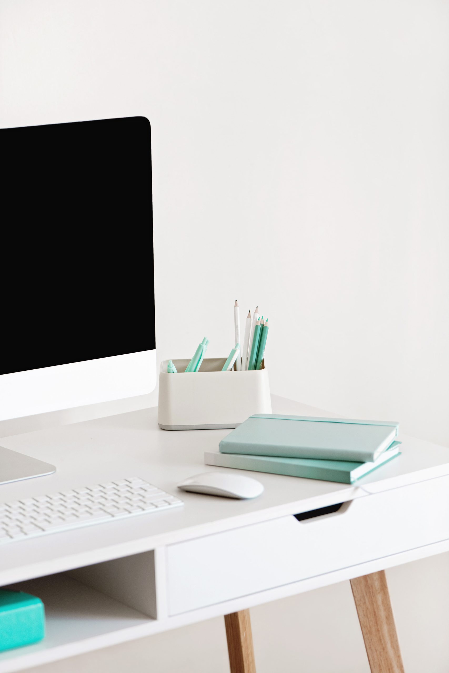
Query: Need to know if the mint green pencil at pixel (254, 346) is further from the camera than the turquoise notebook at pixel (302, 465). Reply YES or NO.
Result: YES
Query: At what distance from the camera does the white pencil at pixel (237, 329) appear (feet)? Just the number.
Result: 5.4
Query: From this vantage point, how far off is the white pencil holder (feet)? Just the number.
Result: 5.1
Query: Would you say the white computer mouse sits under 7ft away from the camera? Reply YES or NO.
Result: YES
